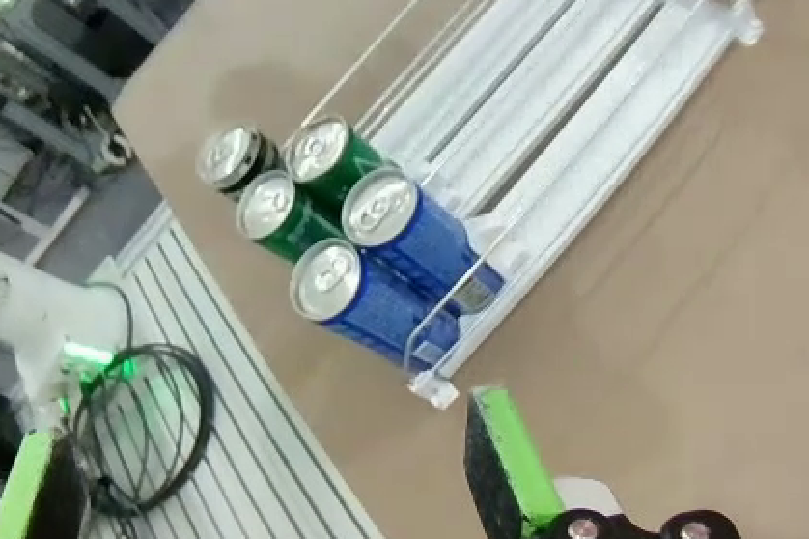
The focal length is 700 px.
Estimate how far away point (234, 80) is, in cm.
82.6
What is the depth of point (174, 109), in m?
0.884
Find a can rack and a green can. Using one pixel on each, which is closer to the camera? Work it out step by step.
Can rack: at (543, 89), depth ≈ 54.6 cm
Green can: at (277, 215), depth ≈ 46.7 cm
Comparison: 46.7 < 54.6
Answer: green can
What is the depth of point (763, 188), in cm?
41.0
